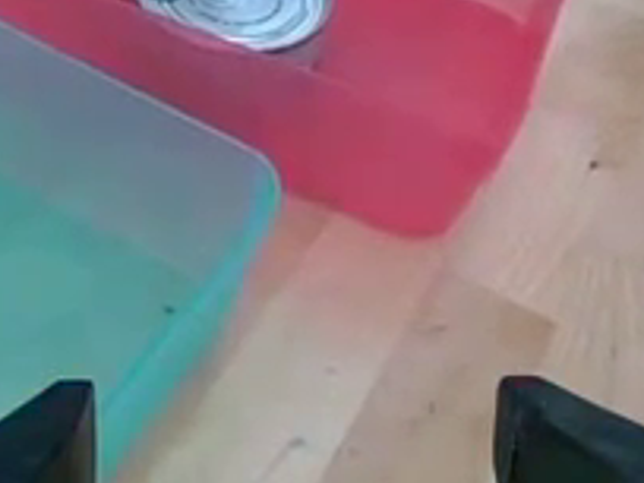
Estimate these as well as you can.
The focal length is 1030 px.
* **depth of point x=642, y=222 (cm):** 44.1
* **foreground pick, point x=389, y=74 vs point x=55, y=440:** point x=55, y=440
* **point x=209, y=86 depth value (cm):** 38.3
